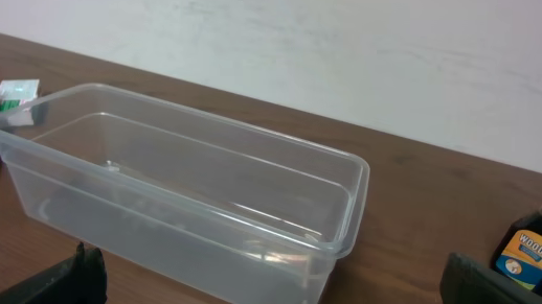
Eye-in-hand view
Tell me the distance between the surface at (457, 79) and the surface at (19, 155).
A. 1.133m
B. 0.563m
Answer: B
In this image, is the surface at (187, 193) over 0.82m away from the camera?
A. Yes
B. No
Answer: B
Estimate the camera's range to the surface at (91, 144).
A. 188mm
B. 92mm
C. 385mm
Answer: C
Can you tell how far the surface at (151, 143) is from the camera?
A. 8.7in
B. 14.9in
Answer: B
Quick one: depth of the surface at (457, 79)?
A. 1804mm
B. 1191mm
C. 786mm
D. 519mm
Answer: D
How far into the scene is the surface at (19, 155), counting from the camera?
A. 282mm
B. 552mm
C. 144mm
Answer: A
